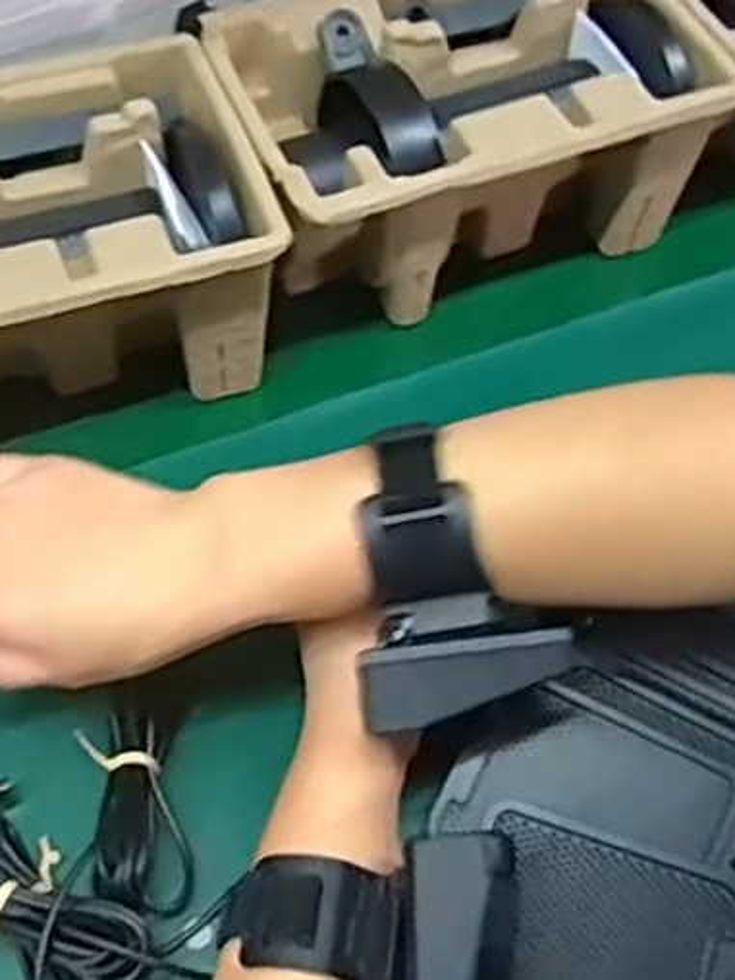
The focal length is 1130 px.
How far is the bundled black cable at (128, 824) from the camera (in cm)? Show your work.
Edge pixels: (126, 705), (148, 914)
Physical size ~ 7.9 cm
Apparent size = sqrt((148 - 126)**2 + (914 - 705)**2) = 210 px
Distance = focal length * physical size / apparent size = 1130 * 7.9 / 210 = 42.5 cm
